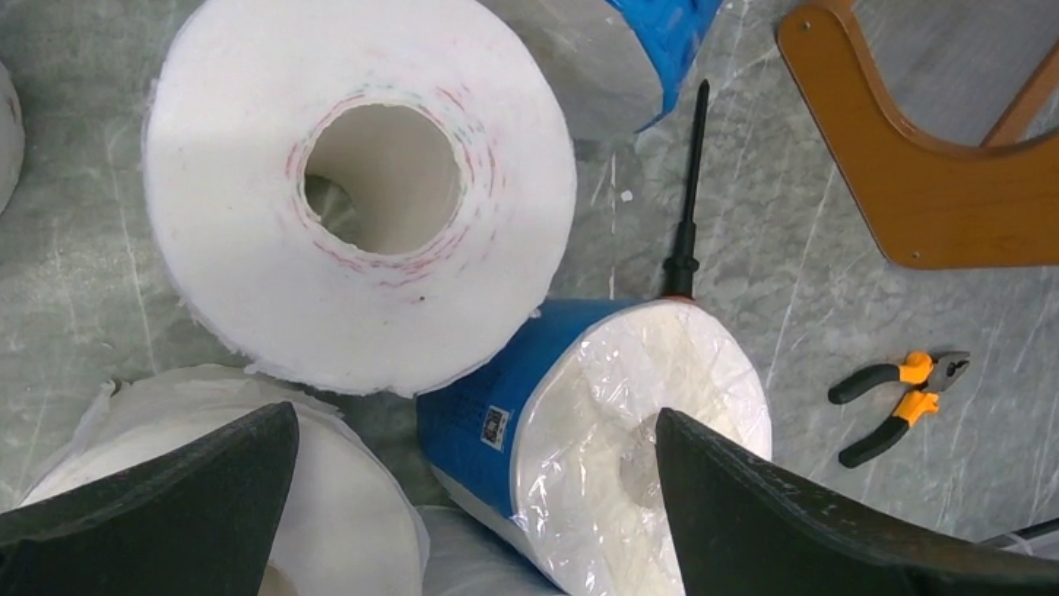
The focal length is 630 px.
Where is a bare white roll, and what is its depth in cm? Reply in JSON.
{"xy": [374, 89], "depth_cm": 15.5}
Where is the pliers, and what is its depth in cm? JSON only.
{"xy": [928, 371], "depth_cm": 43.7}
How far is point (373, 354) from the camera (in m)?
0.159
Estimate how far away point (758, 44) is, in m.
0.363
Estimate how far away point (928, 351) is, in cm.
46.0
